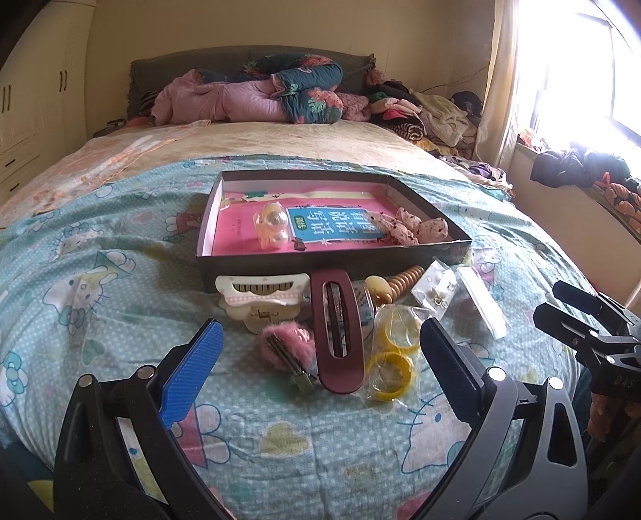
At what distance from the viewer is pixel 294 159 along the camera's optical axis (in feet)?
1.766

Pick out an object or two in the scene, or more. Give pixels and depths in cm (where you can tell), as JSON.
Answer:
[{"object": "window sill", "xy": [526, 149]}, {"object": "bag", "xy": [391, 360], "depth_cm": 16.2}, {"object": "dark shallow box", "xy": [333, 264]}, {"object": "pearl hair tie", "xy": [273, 226]}, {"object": "spotted bow", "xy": [413, 228]}, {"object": "pink fluffy clip", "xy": [289, 344], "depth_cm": 14.8}]

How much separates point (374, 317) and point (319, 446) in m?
0.109

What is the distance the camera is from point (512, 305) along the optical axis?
231 mm

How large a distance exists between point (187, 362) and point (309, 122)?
1287 millimetres

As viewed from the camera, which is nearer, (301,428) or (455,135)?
(301,428)

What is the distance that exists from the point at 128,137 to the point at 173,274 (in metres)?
1.220

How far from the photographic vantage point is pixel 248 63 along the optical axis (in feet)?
4.181

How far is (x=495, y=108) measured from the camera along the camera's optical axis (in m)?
1.287

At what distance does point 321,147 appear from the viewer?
689 mm

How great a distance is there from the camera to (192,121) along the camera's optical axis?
42.33 inches

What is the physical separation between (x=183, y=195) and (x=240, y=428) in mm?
332

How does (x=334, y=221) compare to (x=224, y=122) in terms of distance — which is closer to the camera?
(x=334, y=221)

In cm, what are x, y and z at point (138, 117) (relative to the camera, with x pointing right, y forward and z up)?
(-138.2, 127.6, 105.1)

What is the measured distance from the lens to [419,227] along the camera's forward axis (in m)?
0.282

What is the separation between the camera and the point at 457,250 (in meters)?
0.258

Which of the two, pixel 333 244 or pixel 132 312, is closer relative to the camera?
pixel 132 312

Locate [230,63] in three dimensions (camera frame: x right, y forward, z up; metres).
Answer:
(-0.723, 1.443, 1.537)
